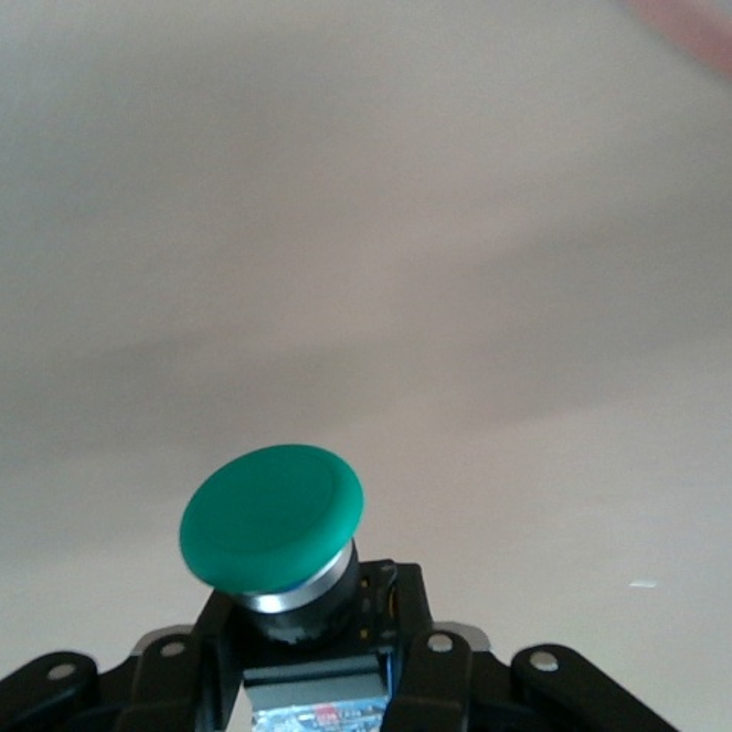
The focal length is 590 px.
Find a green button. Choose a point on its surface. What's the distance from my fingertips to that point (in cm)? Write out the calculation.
Where the fingertips would meet: at (323, 596), depth ≈ 16.4 cm
Green button: at (269, 519), depth ≈ 11.1 cm
Forward = object depth - fingertip depth = 11.1 - 16.4 = -5.3 cm
Right of the fingertips ≈ -0.7 cm
Down from the fingertips ≈ -3.5 cm
Total distance = √(forward² + right² + down²) = √((-5.3)² + (-0.7)² + (-3.5)²) = 6.4 cm
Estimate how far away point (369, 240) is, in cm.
21.7
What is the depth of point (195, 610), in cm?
34.5
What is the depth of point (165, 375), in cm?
24.8
